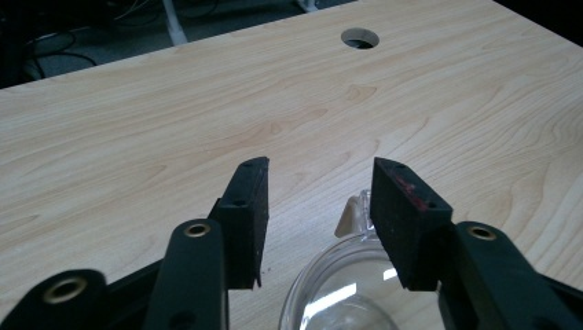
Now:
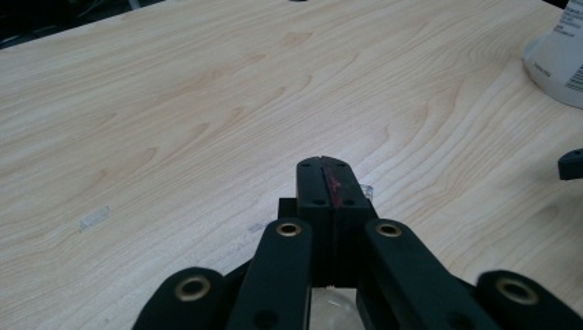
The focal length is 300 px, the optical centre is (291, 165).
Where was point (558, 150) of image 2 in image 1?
out of view
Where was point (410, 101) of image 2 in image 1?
[491, 183]
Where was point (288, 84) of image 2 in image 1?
[354, 148]
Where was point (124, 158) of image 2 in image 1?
[174, 224]
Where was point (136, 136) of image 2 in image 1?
[188, 197]
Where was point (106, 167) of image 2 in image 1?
[154, 233]
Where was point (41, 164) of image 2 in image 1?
[84, 221]
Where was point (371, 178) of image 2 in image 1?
hidden
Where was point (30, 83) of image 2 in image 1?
[78, 119]
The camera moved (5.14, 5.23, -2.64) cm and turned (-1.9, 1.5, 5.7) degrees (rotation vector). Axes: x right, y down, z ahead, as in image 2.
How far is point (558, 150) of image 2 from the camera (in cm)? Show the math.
In image 1: out of view, so can't triangulate
Depth by eye ~ 25.3 cm
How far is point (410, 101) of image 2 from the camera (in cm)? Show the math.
In image 1: (491, 183)
Lens distortion: small
Without the rotation = (491, 183) rotated by (1.9, -1.5, -5.7) degrees = (480, 154)
Disparity in x = 480 - 410 = 70 px
Pixels from centre = 480 - 291 = 189 px
Depth = (focal length * move right - pixels from centre * move ahead) / disparity = (300 * 5.14 - 189 * (-2.64)) / 70 = (1542 - (-498.96)) / 70 = 2040.96 / 70 = 29.2 cm
